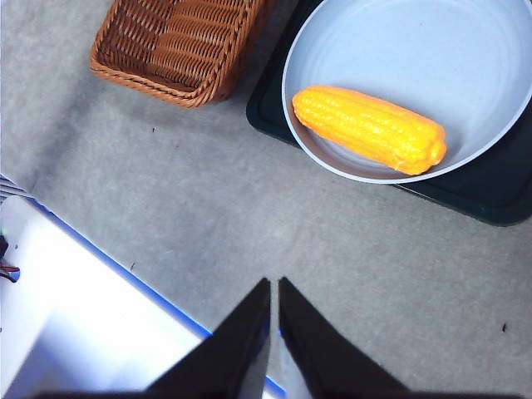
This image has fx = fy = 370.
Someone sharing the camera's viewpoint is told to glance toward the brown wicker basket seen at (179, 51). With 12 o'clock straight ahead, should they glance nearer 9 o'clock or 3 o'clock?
9 o'clock
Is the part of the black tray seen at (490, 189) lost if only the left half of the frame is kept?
yes
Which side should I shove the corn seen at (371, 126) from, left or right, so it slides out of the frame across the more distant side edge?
right
